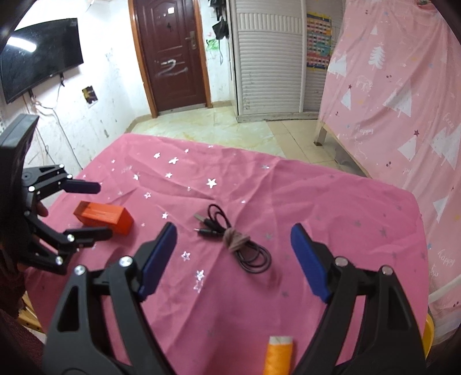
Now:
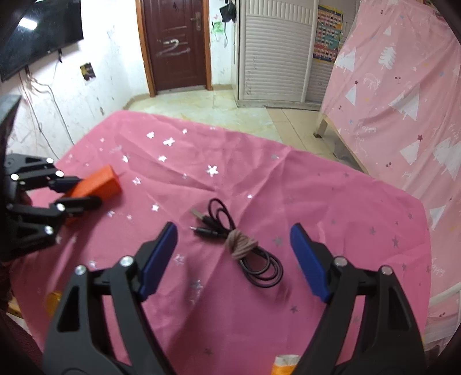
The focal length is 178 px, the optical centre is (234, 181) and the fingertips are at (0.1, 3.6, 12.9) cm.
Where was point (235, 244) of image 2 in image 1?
[230, 239]
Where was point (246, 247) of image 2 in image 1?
[239, 241]
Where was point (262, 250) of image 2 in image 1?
[254, 243]
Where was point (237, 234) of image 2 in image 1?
[232, 231]
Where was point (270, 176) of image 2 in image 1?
[261, 184]
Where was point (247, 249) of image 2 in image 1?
[240, 243]
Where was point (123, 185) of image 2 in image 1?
[135, 199]
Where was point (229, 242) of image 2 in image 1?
[226, 238]
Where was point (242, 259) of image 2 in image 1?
[237, 251]
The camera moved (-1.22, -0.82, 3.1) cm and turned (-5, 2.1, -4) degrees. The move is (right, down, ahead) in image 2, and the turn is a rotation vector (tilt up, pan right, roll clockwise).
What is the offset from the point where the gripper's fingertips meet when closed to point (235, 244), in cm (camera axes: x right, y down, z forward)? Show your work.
Same point in image 1: (230, 239)
Lens distortion: small
Corrected for the turn = (230, 239) rotated by (5, -2.1, 4) degrees = (220, 222)
Shift in y = 222 - 244 = -22 px
Pixels from centre = 222 - 181 = 41 px
Depth = (focal length * move down - pixels from centre * move ahead) / shift = (178 * (-0.82) - 41 * 3.1) / (-22) = (-145.96 - 127.1) / (-22) = -273.06 / (-22) = 12.4 cm
Right of the camera = (x - centre x) * depth / focal length = (235 - 234) * 12.4 / 178 = 0.1 cm
Down from the camera = (y - centre y) * depth / focal length = (244 - 181) * 12.4 / 178 = 4.4 cm
From the fingertips = (right, down, depth) - fingertips = (0.1, 4.4, 12.4) - (0.1, 3.6, 12.9) = (0.0, 0.8, -0.5) cm
Would the fingertips close on that exact spot? yes
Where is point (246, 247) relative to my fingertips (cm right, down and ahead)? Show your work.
Same point in image 1: (239, 241)
Lens distortion: small
Corrected for the turn = (239, 241) rotated by (5, -2.1, 4) degrees = (229, 224)
Shift in y = 224 - 247 = -23 px
Pixels from centre = 224 - 181 = 43 px
Depth = (focal length * move down - pixels from centre * move ahead) / shift = (178 * (-0.82) - 43 * 3.1) / (-23) = (-145.96 - 133.3) / (-23) = -279.26 / (-23) = 12.1 cm
Right of the camera: about 0.9 cm
Down from the camera: about 4.7 cm
From the fingertips = (right, down, depth) - fingertips = (0.9, 4.7, 12.1) - (0.1, 3.6, 12.9) = (0.8, 1.1, -0.8) cm
Would the fingertips close on that exact spot? yes
